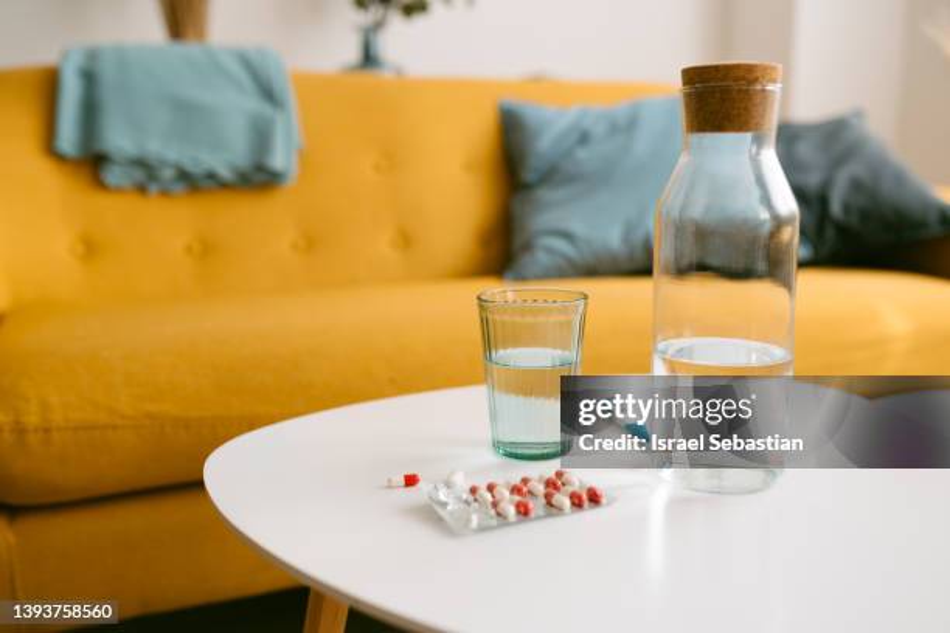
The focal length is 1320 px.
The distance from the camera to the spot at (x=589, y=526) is 80 cm.
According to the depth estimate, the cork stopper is 86 cm from the camera.
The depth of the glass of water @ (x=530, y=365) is 90 cm.
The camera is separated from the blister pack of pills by 81 cm.
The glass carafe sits 90 cm from the camera.
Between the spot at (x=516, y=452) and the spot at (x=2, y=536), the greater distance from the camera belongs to the spot at (x=2, y=536).
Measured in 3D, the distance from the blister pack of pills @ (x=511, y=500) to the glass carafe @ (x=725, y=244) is 24 cm.
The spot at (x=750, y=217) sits 90 cm from the camera.
